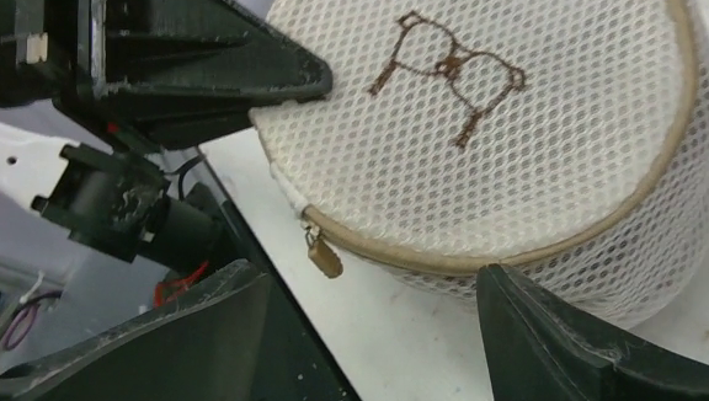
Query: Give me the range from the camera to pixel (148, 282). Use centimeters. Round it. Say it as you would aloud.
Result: Sixty centimetres
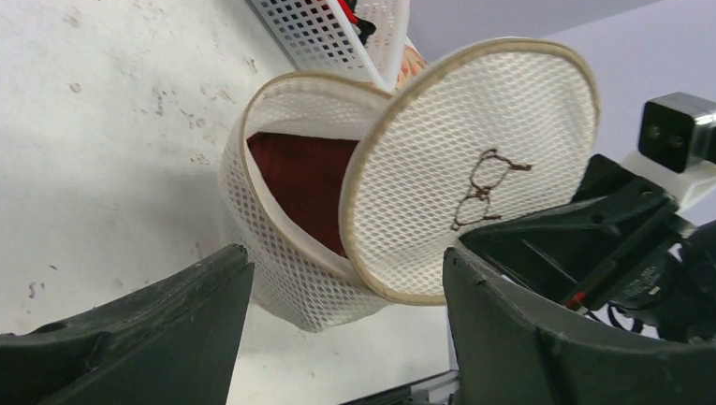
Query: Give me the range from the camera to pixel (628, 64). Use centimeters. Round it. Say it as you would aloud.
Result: Eighty-two centimetres
